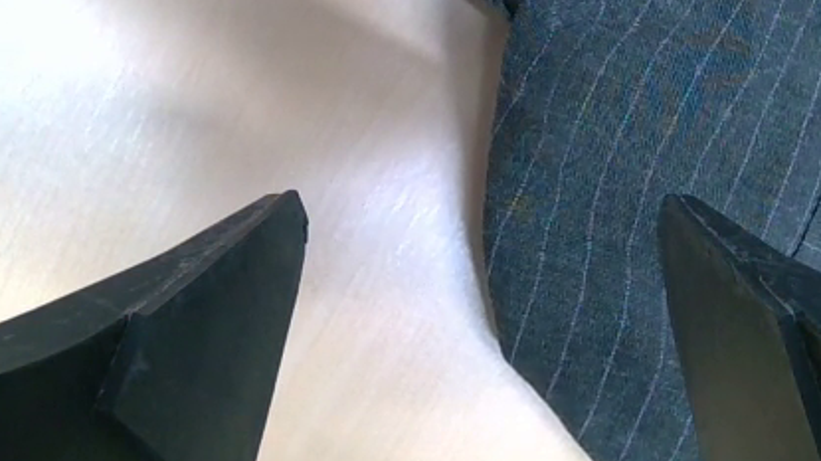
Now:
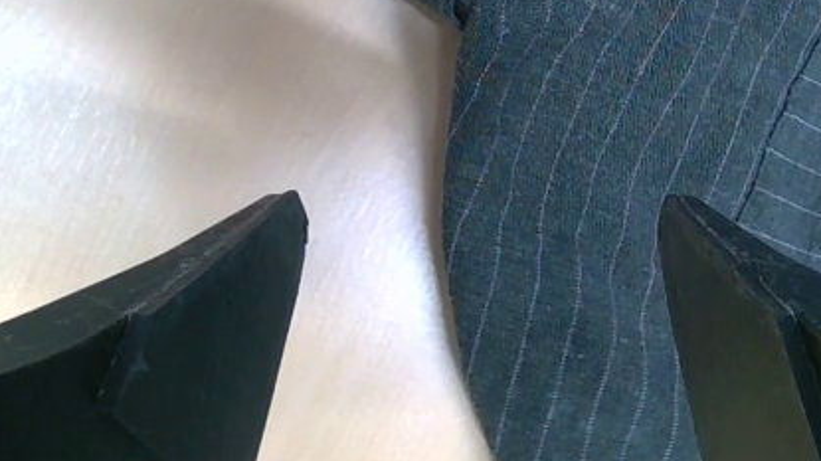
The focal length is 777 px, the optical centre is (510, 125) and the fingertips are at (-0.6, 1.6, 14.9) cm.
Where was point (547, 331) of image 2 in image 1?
[589, 344]
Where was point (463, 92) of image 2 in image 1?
[510, 85]
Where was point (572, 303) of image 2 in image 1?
[618, 318]
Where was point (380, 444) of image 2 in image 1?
[408, 445]
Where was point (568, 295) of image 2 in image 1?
[614, 310]
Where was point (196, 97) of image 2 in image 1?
[233, 81]
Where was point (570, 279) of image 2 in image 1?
[618, 293]
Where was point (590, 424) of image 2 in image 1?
[629, 439]
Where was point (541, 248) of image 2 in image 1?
[588, 257]
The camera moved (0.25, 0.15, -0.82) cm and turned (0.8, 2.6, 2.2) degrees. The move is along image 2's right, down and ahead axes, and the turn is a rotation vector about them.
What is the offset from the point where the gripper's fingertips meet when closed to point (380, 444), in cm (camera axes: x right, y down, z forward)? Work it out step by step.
In image 1: (408, 445)
Lens distortion: small
Corrected for the turn = (408, 445) rotated by (-0.8, -2.6, -2.2) degrees = (384, 464)
Shift in y = 464 - 444 = 20 px
Pixels from centre = 464 - 125 = 339 px
Depth = (focal length * move down - pixels from centre * move ahead) / shift = (777 * 0.15 - 339 * (-0.82)) / 20 = (116.55 - (-277.98)) / 20 = 394.53 / 20 = 19.7 cm
Right of the camera = (x - centre x) * depth / focal length = (380 - 510) * 19.7 / 777 = -3.3 cm
Down from the camera = (y - centre y) * depth / focal length = (444 - 125) * 19.7 / 777 = 8.1 cm
From the fingertips = (right, down, depth) - fingertips = (-3.3, 8.1, 19.7) - (-0.6, 1.6, 14.9) = (-2.7, 6.5, 4.8) cm
Is that point where the fingertips would close? no
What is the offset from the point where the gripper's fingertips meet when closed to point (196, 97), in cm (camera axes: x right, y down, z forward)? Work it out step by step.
In image 1: (233, 81)
Lens distortion: small
Corrected for the turn = (233, 81) rotated by (-0.8, -2.6, -2.2) degrees = (191, 103)
Shift in y = 103 - 97 = 6 px, too small to triangulate
Estimated depth ≈ 16.9 cm
Right of the camera = (x - centre x) * depth / focal length = (196 - 510) * 16.9 / 777 = -6.8 cm
Down from the camera = (y - centre y) * depth / focal length = (97 - 125) * 16.9 / 777 = -0.6 cm
From the fingertips = (right, down, depth) - fingertips = (-6.8, -0.6, 16.9) - (-0.6, 1.6, 14.9) = (-6.2, -2.2, 2.0) cm
Is that point where the fingertips would close? no
